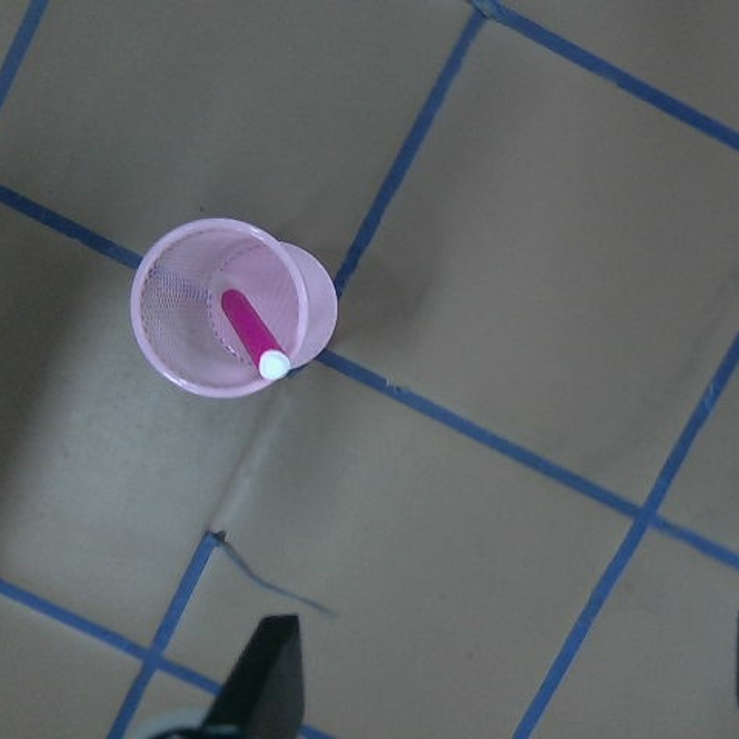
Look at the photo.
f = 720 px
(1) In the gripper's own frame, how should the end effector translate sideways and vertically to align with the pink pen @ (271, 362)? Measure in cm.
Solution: left: 10.4 cm; up: 4.0 cm
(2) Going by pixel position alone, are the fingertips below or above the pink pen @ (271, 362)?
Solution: below
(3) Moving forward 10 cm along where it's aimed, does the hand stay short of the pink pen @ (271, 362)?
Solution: yes
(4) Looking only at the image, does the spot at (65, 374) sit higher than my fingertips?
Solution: yes
